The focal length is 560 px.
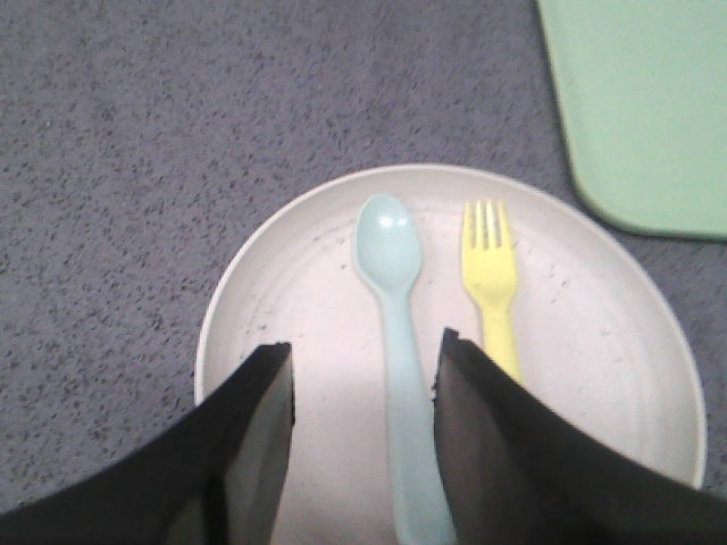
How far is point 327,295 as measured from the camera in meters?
0.264

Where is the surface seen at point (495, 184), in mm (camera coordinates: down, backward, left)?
(-31, -278, -66)

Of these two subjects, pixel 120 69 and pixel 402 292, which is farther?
pixel 120 69

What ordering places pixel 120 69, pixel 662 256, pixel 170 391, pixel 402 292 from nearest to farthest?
pixel 170 391 < pixel 402 292 < pixel 662 256 < pixel 120 69

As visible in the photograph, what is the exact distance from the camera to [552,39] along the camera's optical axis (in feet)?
1.157

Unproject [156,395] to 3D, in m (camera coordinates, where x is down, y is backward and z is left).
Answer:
(0.063, -0.236, 0.088)

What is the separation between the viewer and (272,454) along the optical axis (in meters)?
0.097

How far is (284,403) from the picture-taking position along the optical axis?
0.108 m

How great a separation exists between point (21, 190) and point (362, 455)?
0.214 m

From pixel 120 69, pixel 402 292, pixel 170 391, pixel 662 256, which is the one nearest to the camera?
pixel 170 391

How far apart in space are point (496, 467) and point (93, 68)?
33.4 cm

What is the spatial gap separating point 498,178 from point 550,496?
0.224 m

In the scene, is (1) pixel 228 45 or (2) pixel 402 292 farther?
(1) pixel 228 45

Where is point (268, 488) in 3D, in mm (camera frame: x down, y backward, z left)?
(41, -95, 16)

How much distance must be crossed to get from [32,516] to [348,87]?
303mm

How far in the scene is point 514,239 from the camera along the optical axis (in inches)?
11.10

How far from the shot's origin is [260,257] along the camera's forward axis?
251 millimetres

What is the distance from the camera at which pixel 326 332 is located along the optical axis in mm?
255

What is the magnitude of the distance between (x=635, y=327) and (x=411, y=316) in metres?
0.101

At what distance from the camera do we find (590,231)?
0.875 ft

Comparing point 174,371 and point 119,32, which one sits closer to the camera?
point 174,371

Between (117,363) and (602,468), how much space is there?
22.0 cm

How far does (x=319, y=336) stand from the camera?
253 millimetres
